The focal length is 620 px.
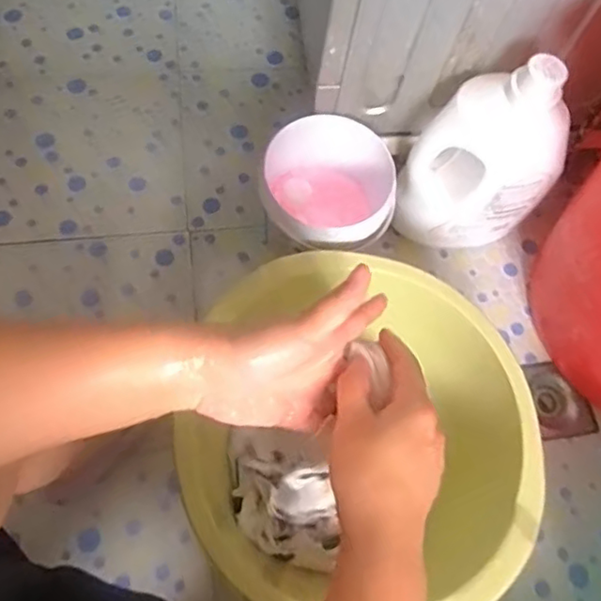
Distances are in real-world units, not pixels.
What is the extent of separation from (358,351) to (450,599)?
13.05 inches

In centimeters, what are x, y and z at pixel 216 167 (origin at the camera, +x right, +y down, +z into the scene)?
(-13.1, -20.9, 95.7)

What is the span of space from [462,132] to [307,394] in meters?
0.483

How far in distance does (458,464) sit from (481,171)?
0.359m

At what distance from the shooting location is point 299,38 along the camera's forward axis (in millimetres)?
1050

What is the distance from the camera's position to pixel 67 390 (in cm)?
33.9

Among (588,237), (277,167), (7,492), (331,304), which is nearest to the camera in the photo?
(331,304)

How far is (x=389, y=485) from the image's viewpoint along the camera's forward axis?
35.2 cm

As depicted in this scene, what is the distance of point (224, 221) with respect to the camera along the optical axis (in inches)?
36.54

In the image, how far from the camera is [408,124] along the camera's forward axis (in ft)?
2.829

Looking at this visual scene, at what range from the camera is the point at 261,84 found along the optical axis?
102.7 cm

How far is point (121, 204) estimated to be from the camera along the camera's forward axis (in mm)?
920

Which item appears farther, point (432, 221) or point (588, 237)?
point (432, 221)

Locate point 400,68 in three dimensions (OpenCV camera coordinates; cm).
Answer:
(12.4, -28.9, 74.5)

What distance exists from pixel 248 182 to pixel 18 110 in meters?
0.391

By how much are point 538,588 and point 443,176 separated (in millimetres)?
521

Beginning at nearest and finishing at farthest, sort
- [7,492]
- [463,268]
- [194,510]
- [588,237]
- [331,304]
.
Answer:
[331,304], [7,492], [194,510], [588,237], [463,268]

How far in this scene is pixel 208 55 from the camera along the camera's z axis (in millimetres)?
1044

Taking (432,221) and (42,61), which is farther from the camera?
(42,61)

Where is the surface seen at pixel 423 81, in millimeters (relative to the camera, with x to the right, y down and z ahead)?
(159, -283, 774)

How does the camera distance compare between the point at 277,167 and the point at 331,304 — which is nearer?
the point at 331,304

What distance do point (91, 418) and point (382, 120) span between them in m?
0.631

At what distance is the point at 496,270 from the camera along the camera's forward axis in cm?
95.5
